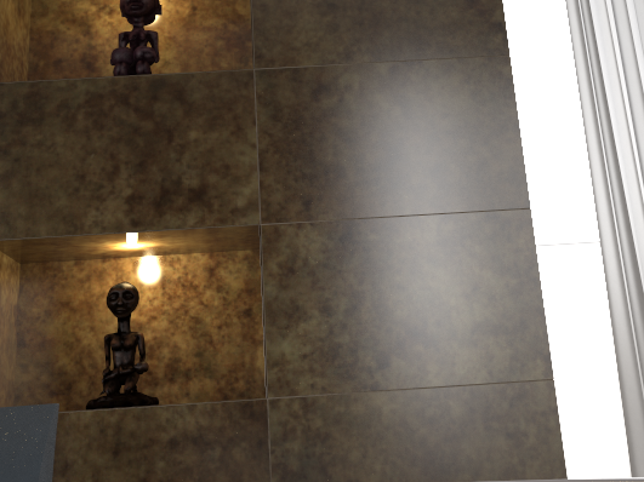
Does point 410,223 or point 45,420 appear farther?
point 410,223

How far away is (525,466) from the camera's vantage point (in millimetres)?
2209

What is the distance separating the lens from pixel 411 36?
7.80ft

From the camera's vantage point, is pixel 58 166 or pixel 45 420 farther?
pixel 58 166

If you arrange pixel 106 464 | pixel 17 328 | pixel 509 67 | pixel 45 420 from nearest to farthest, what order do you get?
pixel 45 420 < pixel 106 464 < pixel 509 67 < pixel 17 328

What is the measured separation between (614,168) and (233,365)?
0.98 metres

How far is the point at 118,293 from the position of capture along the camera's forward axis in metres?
2.32

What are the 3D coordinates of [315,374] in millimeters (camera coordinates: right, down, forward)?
(-12, 267, 2236)

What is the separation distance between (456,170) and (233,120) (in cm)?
51

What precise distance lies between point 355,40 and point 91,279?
85cm

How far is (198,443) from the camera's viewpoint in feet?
7.25

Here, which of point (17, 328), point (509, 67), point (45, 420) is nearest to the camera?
point (45, 420)

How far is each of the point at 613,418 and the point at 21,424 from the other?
3666 millimetres

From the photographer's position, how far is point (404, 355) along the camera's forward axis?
225 cm

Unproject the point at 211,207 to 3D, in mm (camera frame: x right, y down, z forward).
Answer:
(-239, -74, 2297)

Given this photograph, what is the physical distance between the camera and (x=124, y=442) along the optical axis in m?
2.21

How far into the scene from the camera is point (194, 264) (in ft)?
8.41

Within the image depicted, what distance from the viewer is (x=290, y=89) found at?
2.35 meters

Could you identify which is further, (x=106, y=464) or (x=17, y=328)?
(x=17, y=328)

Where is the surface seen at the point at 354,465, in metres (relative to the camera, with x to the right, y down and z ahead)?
(0.07, 0.44, 2.21)

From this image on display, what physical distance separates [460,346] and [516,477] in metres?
0.27

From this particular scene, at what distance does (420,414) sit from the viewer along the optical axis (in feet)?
7.30

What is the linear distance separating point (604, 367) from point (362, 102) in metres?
2.76
